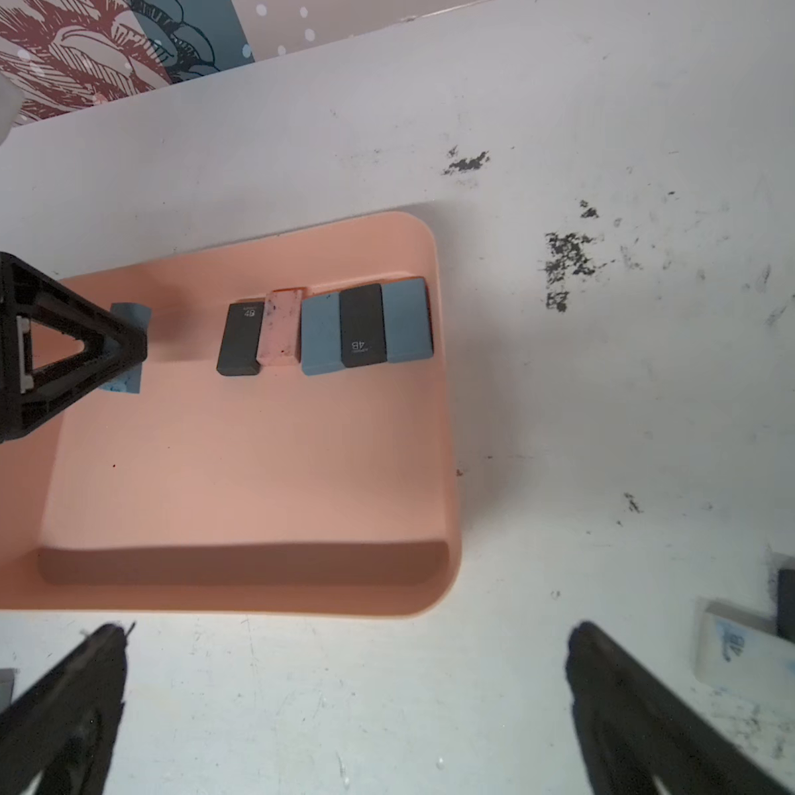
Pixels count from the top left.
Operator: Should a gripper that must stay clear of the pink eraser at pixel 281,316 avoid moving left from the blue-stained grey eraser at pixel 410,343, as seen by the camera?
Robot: yes
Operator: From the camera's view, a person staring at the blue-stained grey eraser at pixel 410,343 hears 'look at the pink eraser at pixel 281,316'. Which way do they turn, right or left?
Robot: left
